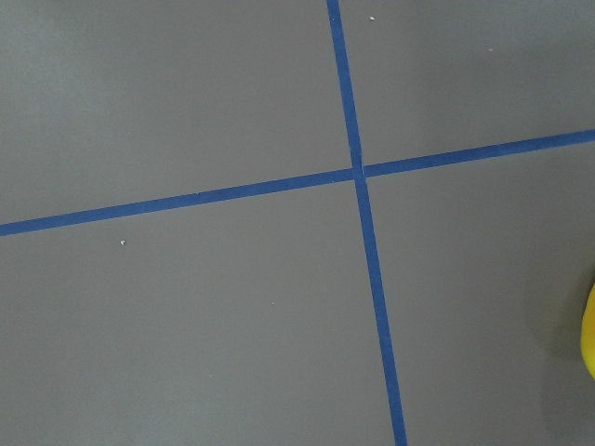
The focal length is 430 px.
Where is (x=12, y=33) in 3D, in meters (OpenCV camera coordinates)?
(-0.250, -0.168, 0.376)

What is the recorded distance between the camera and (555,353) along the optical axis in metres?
0.36

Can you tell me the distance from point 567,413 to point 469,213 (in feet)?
0.61

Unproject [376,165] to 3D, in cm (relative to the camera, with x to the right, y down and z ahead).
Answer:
(6.7, -5.0, 36.4)

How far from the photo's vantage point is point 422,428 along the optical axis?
1.183 ft

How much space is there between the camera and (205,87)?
0.37 metres

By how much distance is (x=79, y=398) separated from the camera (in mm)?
371

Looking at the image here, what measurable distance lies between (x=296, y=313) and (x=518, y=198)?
20.9cm

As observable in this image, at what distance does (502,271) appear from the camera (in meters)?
0.36

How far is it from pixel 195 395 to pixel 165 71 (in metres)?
0.28

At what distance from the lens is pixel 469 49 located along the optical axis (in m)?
0.36

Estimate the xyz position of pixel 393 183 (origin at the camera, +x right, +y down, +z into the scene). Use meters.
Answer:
(0.081, -0.035, 0.364)

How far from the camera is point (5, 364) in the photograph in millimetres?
374

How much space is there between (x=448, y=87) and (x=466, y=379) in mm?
245

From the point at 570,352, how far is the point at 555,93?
8.51 inches

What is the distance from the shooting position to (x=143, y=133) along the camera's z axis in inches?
14.61

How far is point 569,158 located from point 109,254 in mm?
396

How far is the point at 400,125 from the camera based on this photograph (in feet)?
1.19
